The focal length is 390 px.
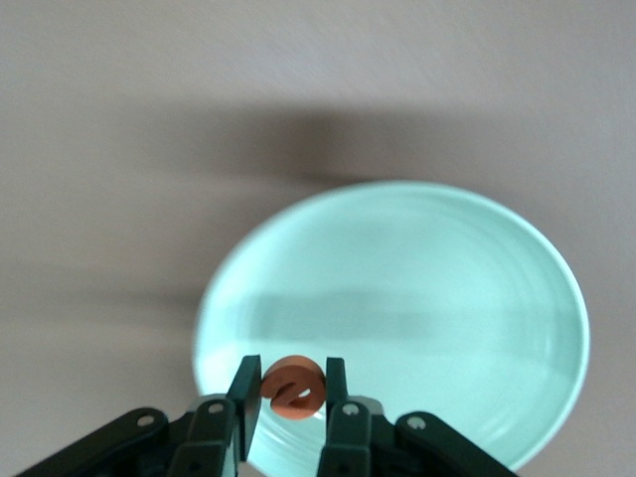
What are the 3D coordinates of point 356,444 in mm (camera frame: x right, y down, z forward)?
(9, 52, 97)

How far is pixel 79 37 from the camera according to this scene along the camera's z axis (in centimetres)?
17.0

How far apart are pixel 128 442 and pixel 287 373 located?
0.06m

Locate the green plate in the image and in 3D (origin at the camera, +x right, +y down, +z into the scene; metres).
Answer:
(447, 297), at (0.067, 0.031, 0.204)

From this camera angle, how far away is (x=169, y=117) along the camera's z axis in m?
0.18

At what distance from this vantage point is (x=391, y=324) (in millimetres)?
210

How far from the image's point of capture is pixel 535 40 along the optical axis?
0.17 m

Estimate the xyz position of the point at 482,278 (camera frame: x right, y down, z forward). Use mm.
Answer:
(84, 20, 198)

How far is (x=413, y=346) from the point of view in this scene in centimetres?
21.4

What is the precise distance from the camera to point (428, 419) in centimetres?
10.9

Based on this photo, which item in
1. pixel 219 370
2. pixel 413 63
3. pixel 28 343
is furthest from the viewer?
pixel 28 343

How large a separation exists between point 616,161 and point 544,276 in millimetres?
64

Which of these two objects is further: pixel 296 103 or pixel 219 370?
pixel 219 370

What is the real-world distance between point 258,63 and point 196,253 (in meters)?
0.10

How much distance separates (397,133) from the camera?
0.591 ft

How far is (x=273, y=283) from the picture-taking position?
0.20 metres

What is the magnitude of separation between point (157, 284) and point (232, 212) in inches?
2.41
